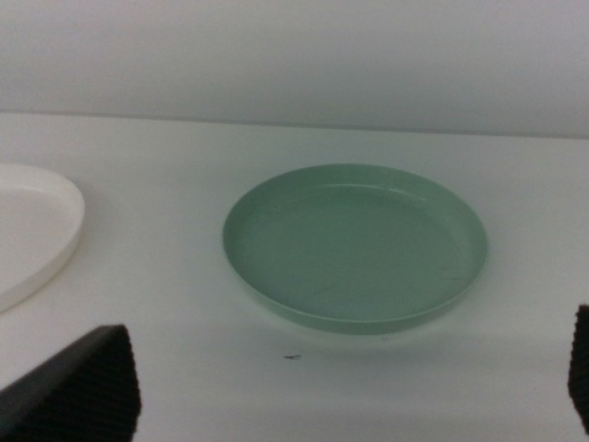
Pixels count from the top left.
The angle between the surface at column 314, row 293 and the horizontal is 3 degrees.
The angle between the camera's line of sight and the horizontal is 35 degrees.
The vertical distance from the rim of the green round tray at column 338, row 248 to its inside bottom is 15 mm.
